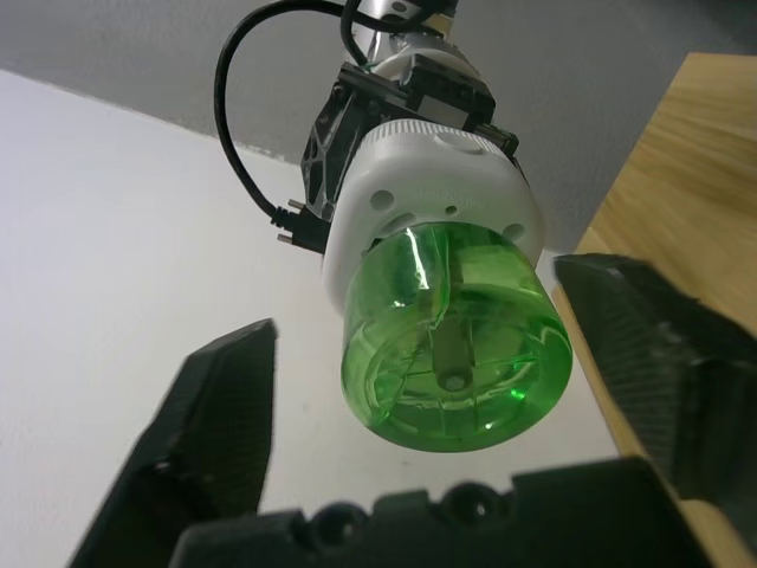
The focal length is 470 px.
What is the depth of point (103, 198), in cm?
50.3
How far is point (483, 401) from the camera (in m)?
0.11
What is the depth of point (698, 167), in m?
0.34
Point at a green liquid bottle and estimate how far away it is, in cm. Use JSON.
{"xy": [458, 355], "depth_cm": 10.5}
